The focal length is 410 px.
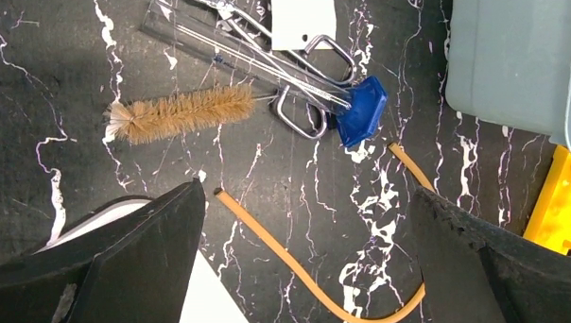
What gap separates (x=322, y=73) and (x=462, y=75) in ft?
0.413

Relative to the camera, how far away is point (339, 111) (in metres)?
0.303

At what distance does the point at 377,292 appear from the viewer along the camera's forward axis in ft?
1.274

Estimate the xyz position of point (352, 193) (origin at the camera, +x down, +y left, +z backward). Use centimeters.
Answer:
(2.7, -5.8, -35.4)

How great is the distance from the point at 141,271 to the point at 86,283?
0.024 meters

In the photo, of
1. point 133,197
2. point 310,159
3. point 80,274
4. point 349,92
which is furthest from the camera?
point 310,159

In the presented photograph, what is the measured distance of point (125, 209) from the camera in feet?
0.903

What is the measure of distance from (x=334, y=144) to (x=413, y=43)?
0.115 metres

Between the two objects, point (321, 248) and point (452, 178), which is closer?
point (321, 248)

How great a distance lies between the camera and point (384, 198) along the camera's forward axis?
14.54 inches

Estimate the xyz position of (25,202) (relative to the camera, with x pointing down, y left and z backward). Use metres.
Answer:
(0.025, 0.159, -0.261)

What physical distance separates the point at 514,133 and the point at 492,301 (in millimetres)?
402

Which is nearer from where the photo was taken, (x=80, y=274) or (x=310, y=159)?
(x=80, y=274)

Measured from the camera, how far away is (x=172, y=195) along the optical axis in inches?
5.15

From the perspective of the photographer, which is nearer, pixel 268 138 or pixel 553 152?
pixel 268 138

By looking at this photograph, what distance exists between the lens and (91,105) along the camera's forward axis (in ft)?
0.861

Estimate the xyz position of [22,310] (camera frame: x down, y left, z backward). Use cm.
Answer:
(2.1, 3.7, -6.0)

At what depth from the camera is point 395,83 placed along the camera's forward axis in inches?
13.71

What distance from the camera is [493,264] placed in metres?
0.079

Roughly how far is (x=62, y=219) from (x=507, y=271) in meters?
0.269

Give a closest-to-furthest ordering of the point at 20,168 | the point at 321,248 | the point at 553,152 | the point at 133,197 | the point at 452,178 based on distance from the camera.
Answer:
the point at 20,168 → the point at 133,197 → the point at 321,248 → the point at 452,178 → the point at 553,152

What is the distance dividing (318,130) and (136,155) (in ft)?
0.441

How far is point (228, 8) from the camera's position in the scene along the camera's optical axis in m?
0.270
